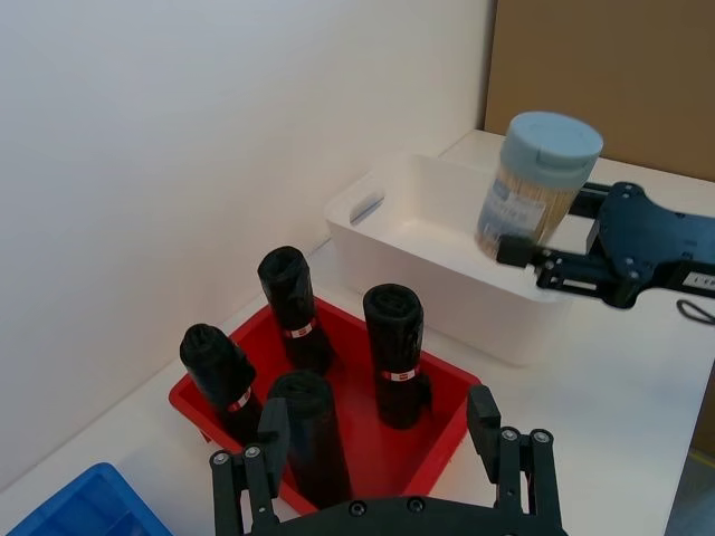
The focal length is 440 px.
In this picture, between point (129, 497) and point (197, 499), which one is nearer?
point (129, 497)

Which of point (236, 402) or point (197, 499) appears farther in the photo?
point (197, 499)

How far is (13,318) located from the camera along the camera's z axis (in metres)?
0.375

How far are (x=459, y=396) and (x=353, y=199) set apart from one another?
0.953 ft

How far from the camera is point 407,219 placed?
2.249ft

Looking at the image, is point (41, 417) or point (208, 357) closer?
point (208, 357)

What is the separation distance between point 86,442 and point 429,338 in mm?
389

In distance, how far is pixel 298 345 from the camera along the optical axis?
17.21 inches

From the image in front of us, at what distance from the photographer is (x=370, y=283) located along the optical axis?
21.83 inches

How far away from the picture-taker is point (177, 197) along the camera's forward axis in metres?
0.455

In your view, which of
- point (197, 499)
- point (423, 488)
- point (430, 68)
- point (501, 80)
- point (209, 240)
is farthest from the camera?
point (501, 80)

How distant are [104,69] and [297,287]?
0.241 m

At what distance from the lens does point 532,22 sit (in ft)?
2.540

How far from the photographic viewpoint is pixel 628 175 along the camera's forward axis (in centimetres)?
76.4

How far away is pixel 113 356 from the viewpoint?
46.6 centimetres

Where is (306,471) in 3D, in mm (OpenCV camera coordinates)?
(-39, 154, 321)

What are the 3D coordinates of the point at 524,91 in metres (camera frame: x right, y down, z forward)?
(0.317, -0.328, 0.842)

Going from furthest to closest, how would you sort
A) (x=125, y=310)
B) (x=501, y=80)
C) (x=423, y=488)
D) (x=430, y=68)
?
(x=501, y=80), (x=430, y=68), (x=125, y=310), (x=423, y=488)

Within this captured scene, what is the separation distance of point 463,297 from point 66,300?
381 millimetres

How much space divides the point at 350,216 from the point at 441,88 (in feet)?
1.167

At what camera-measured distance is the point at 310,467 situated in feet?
1.034

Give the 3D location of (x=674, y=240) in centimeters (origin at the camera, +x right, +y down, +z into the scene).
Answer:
(17.8, -1.2, 24.6)

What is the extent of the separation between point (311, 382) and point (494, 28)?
82.5cm
